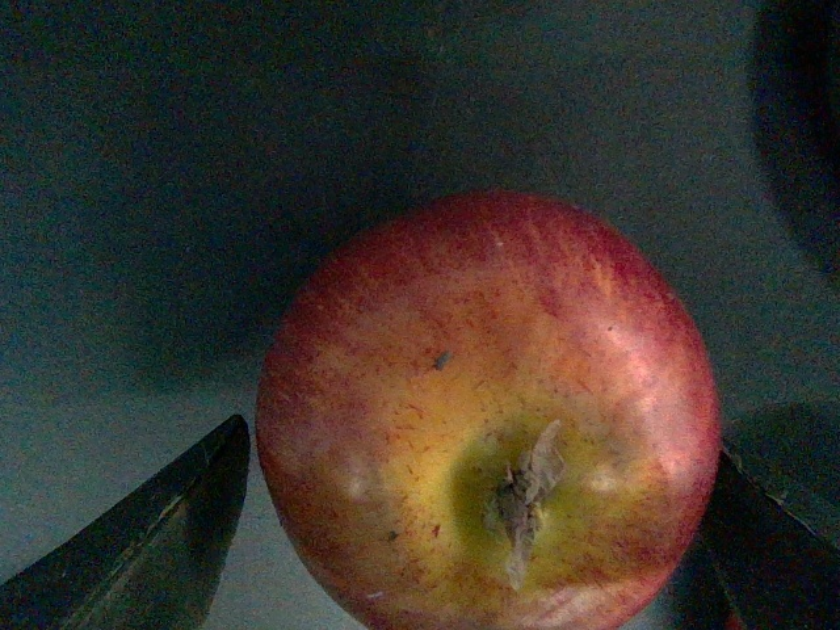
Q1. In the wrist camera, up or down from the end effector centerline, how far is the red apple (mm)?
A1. Offset is 29 mm up.

